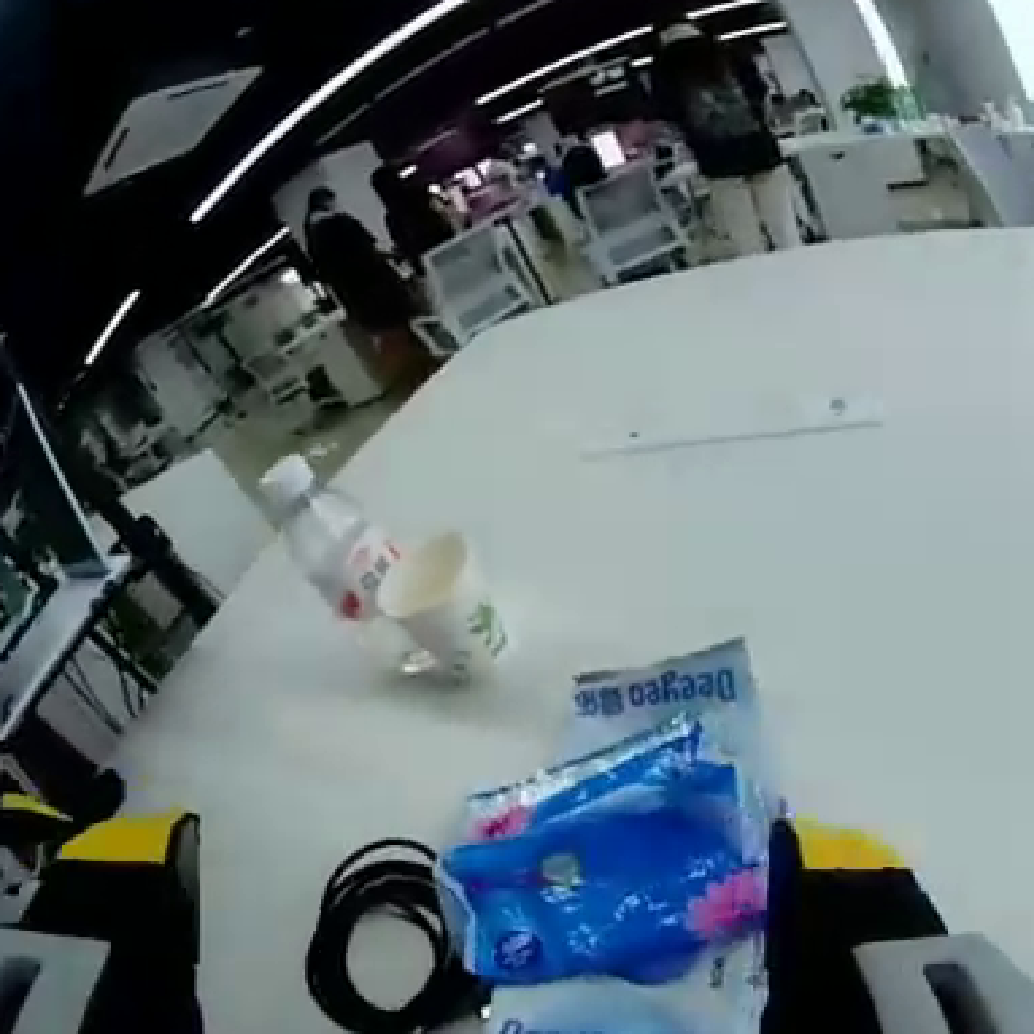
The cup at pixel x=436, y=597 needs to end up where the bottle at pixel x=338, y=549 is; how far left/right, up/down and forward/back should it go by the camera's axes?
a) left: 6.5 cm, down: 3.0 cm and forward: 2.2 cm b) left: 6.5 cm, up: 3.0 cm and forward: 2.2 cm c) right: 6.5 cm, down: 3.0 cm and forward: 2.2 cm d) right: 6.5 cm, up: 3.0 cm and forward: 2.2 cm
b) left: 6.5 cm, up: 3.0 cm and forward: 2.2 cm
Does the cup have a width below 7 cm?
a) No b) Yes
b) Yes
